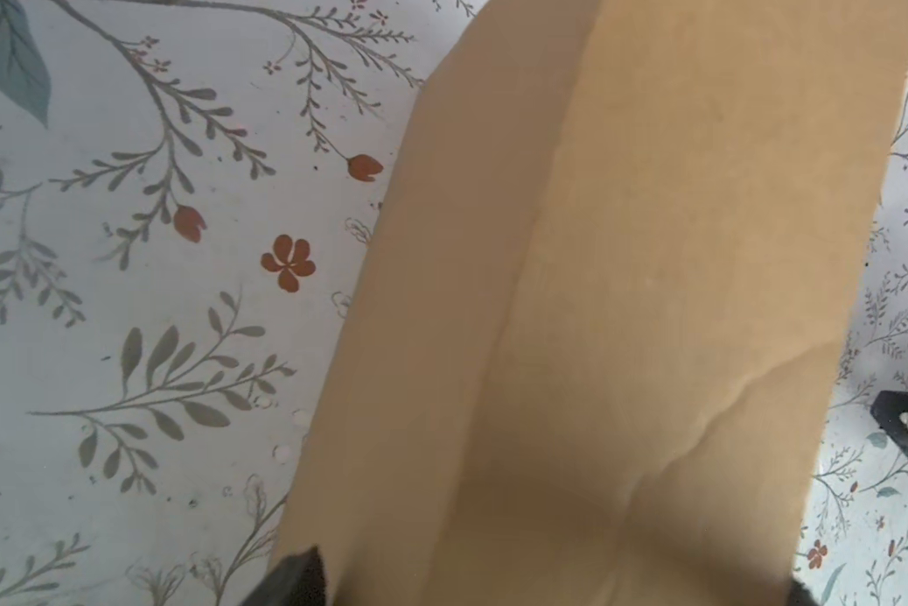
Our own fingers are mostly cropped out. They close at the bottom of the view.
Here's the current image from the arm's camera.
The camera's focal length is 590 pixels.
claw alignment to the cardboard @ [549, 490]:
right 0.1 cm / up 3.6 cm
